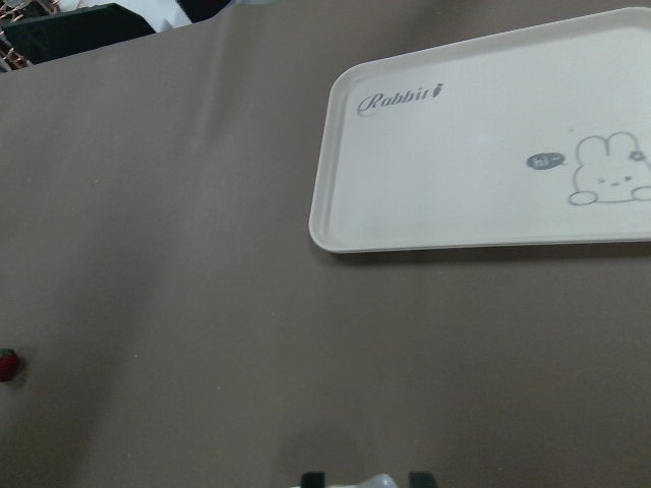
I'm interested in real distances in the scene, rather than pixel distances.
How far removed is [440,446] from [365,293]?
0.131 metres

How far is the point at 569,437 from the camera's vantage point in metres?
0.299

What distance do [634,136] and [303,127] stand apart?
12.10 inches

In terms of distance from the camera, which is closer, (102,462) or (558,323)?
(558,323)

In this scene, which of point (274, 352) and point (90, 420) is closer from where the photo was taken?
point (274, 352)

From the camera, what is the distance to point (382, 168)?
447 millimetres

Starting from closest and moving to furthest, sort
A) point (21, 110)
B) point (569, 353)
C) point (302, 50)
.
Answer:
1. point (569, 353)
2. point (302, 50)
3. point (21, 110)

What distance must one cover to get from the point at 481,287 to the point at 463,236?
46 mm

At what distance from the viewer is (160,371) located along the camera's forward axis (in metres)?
0.450

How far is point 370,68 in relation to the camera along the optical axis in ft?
1.647

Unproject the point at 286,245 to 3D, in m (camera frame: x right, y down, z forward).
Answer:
(-0.039, 0.003, 0.455)

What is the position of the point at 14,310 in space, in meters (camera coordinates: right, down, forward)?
(-0.386, 0.084, 0.580)

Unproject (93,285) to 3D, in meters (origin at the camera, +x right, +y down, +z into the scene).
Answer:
(-0.269, 0.049, 0.542)

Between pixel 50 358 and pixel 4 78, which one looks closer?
pixel 50 358

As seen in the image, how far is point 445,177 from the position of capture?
0.415m

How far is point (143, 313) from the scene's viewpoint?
1.612 ft

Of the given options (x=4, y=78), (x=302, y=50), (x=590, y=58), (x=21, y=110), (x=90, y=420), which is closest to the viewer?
(x=590, y=58)

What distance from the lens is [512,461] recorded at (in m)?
0.305

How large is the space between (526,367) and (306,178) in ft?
0.885

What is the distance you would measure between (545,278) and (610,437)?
4.38 inches

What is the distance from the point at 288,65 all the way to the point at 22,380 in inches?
18.60

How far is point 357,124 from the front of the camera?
0.484 metres

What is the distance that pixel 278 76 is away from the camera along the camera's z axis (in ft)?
1.870
